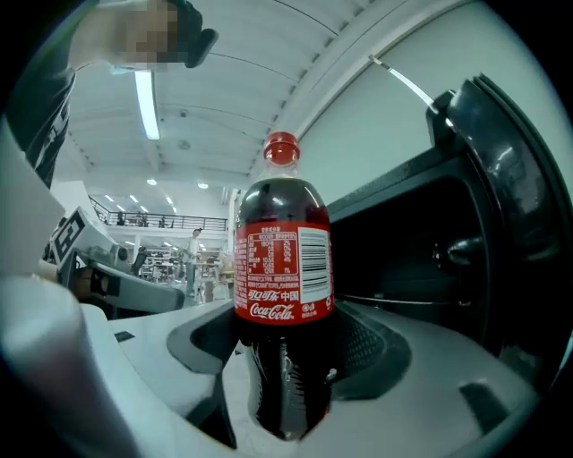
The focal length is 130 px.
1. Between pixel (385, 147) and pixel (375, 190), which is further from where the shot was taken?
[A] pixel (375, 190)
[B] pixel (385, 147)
B
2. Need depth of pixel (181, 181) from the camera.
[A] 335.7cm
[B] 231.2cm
B
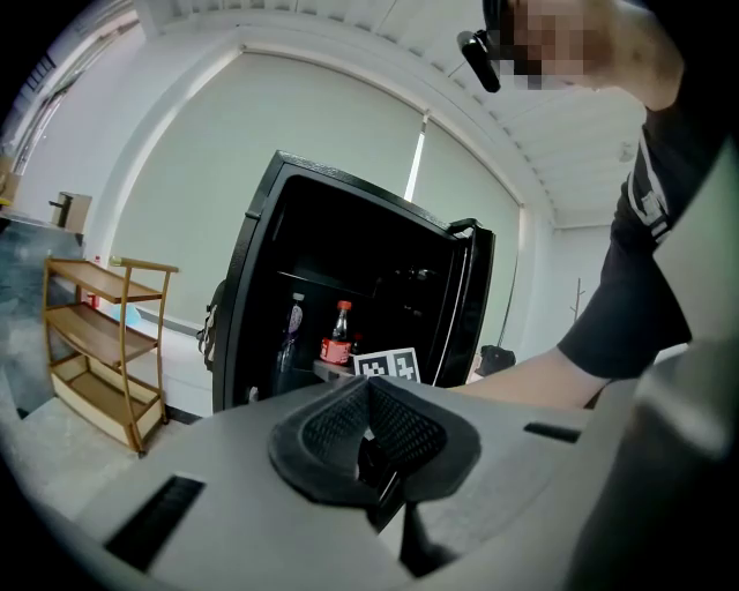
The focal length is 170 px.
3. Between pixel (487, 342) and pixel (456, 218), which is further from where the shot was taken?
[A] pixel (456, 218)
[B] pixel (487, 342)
B
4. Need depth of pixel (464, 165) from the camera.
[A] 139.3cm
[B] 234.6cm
A
